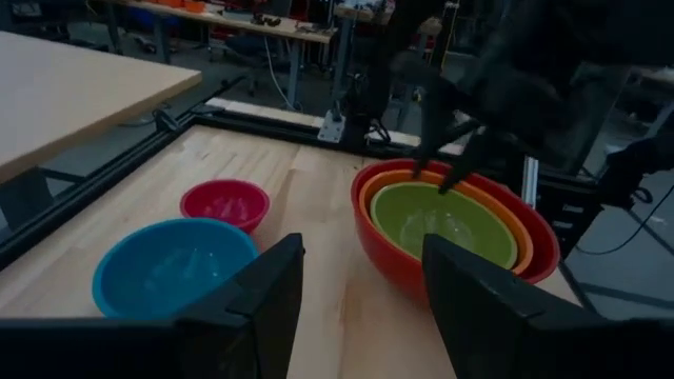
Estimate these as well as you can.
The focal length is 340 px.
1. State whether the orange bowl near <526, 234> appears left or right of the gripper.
Right.
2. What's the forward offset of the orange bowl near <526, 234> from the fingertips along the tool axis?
~29.2 cm.
